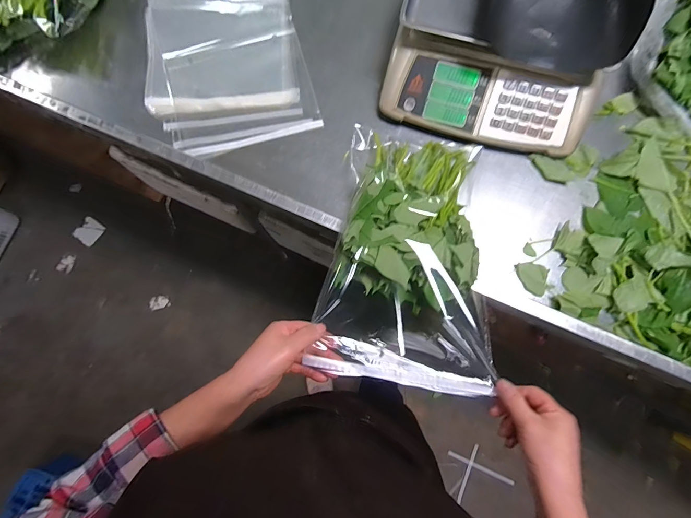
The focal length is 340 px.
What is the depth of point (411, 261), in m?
0.434
